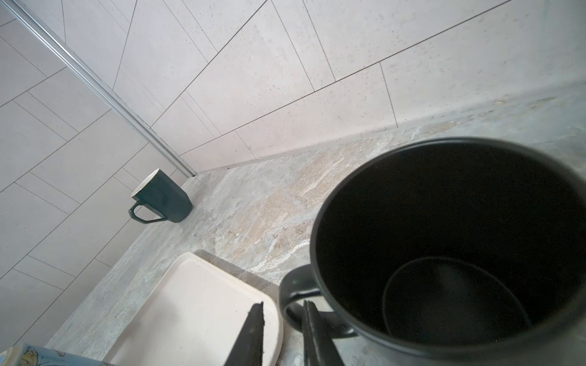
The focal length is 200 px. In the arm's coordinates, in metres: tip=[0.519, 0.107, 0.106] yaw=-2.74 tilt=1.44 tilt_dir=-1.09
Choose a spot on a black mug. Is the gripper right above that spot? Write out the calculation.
Black mug: at (483, 181)
Where the gripper would land: below the image
Gap right in the image ≈ 0.101 m
Gap up in the image ≈ 0.025 m
Image right, in the arm's axes = (cos(yaw), sin(yaw)) = (cos(-2.74), sin(-2.74)) = (-0.920, -0.391)
Image up, in the arm's axes = (-sin(yaw), cos(yaw)) = (0.391, -0.920)
Move = gap right × image right + gap up × image up = 0.101 × (-0.920, -0.391) + 0.025 × (0.391, -0.920) = (-0.083, -0.062) m
Goal = tip + move = (0.519, 0.107) + (-0.083, -0.062) = (0.436, 0.045) m
Distance to move = √((-0.083)² + (-0.062)²) = 0.104 m
Lined up (within 0.02 m)? 0.104 ≥ 0.02, so no
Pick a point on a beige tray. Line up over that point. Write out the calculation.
Beige tray: at (184, 328)
Where the gripper would land: below the image
Gap right in the image ≈ -0.192 m
Gap up in the image ≈ 0.072 m
Image right, in the arm's axes = (cos(yaw), sin(yaw)) = (cos(-2.74), sin(-2.74)) = (-0.920, -0.391)
Image up, in the arm's axes = (-sin(yaw), cos(yaw)) = (0.391, -0.920)
Move = gap right × image right + gap up × image up = -0.192 × (-0.920, -0.391) + 0.072 × (0.391, -0.920) = (0.205, 0.009) m
Goal = tip + move = (0.519, 0.107) + (0.205, 0.009) = (0.724, 0.116) m
Distance to move = √(0.205² + 0.009²) = 0.205 m
Lined up already (within 0.02 m)? 0.205 ≥ 0.02, so no
